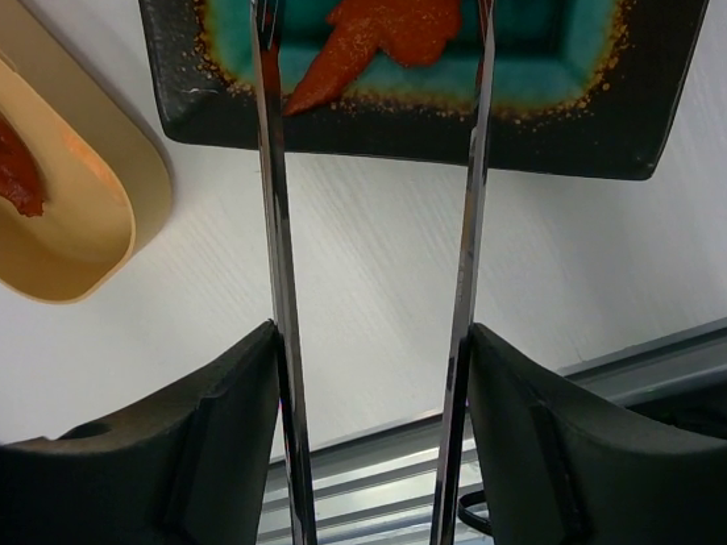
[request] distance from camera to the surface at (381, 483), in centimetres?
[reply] About 35.1 centimetres
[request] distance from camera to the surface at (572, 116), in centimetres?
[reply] About 19.7 centimetres
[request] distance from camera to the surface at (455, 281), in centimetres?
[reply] About 26.5 centimetres
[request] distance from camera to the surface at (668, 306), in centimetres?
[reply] About 25.1 centimetres
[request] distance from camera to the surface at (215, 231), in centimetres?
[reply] About 27.7 centimetres
